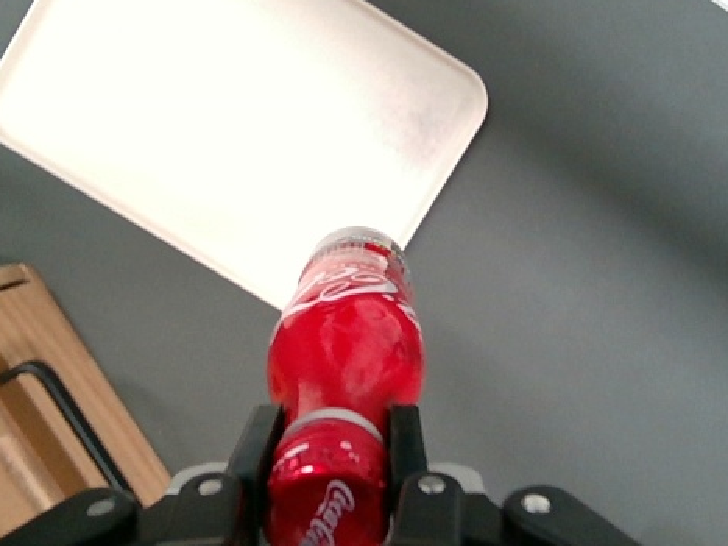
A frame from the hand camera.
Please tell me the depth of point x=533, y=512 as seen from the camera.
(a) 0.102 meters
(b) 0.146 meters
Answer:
a
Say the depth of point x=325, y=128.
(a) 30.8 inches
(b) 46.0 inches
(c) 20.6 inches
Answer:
c
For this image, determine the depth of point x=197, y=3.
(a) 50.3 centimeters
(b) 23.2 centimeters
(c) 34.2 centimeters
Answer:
a
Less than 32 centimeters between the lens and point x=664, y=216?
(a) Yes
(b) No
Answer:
b
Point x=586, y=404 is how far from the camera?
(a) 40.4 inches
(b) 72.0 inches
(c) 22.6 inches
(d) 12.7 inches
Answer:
c
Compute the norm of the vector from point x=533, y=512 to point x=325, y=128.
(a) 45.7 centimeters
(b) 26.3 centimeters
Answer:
a
